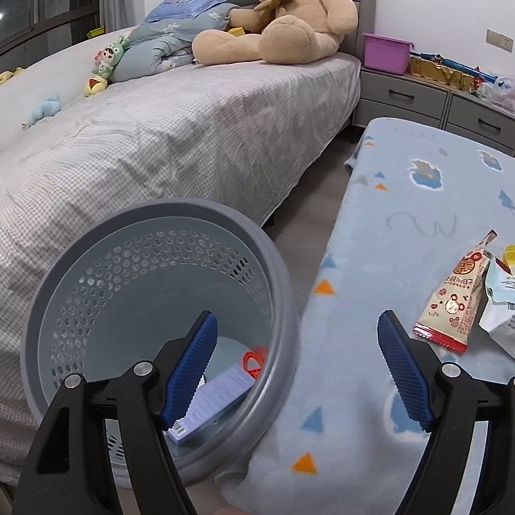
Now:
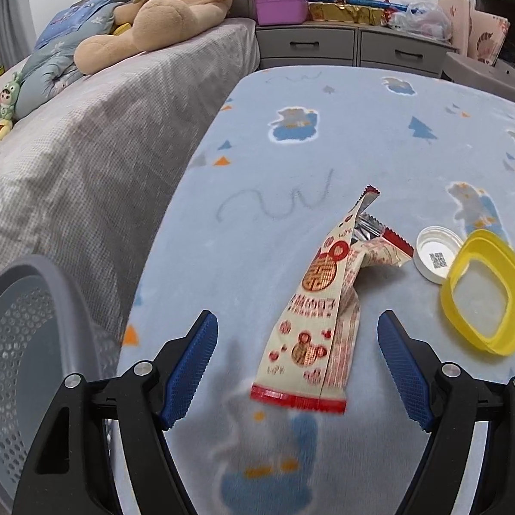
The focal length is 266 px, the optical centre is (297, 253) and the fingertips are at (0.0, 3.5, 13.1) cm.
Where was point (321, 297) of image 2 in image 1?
[465, 278]
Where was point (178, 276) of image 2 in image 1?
[365, 255]
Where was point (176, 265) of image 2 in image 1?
[362, 248]
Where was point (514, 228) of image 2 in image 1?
out of view
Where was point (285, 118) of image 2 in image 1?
[418, 168]
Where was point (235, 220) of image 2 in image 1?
[399, 229]
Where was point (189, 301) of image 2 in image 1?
[376, 273]
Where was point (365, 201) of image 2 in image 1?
[490, 238]
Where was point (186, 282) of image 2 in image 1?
[373, 261]
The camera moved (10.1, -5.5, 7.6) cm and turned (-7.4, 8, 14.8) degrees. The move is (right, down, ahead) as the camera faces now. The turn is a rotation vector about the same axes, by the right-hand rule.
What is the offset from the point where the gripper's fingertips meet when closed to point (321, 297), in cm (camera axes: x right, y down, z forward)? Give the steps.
In image 1: (465, 278)
Lens distortion: too large to triangulate
Estimated depth ≈ 12.1 cm
Right of the camera = (x − centre x) × depth / focal length = (321 − 297) × 12.1 / 266 = 1.1 cm
Down from the camera = (y − centre y) × depth / focal length = (297 − 253) × 12.1 / 266 = 2.0 cm
Offset = (right, down, depth) − fingertips = (1.1, 2.0, 12.1) − (0.0, 3.5, 13.1) = (1.1, -1.5, -1.0) cm
Between the fingers? maybe
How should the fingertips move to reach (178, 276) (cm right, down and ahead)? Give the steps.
In image 1: (365, 255)
Lens distortion: too large to triangulate
Estimated depth ≈ 16.2 cm
Right of the camera ≈ -7.9 cm
Down from the camera ≈ 1.5 cm
Offset = (right, down, depth) − fingertips = (-7.9, 1.5, 16.2) − (0.0, 3.5, 13.1) = (-7.9, -2.0, 3.1) cm
Between the fingers? no
